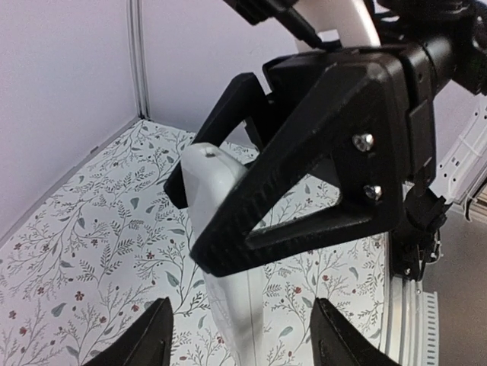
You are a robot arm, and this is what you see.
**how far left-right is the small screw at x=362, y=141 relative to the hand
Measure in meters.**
Measured left/right from the fingertips, the small screw at x=362, y=141 sits 0.039 meters to the right.

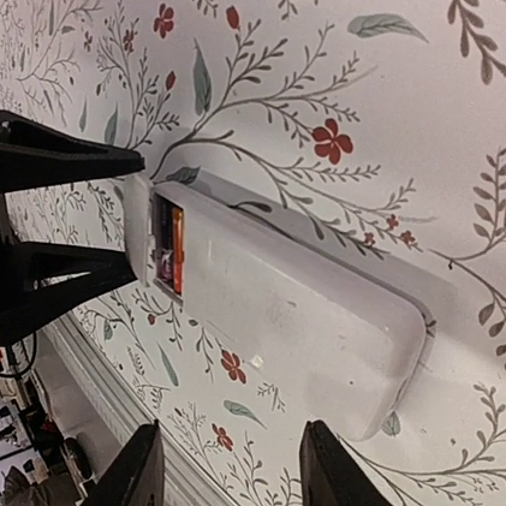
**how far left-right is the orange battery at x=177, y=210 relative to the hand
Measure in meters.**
Measured left/right from the fingertips, the orange battery at x=177, y=210 sits 0.021 meters to the left.

